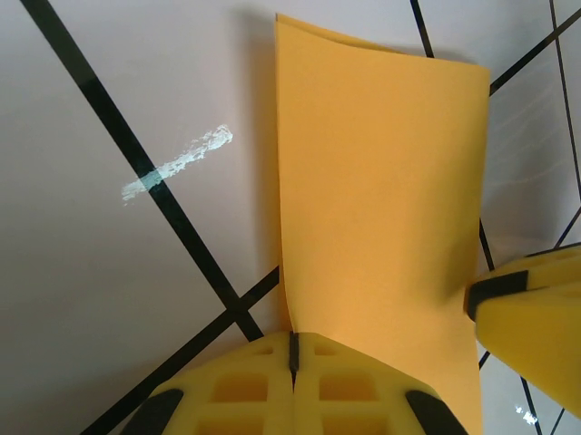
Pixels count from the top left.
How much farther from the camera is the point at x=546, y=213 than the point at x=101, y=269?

around 11.4 cm

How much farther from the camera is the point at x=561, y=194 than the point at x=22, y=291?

around 12.9 cm

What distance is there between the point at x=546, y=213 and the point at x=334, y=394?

around 16.9 cm

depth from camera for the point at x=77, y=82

around 6.4 cm

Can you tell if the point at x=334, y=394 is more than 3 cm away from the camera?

yes

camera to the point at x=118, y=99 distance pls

around 6.8 cm

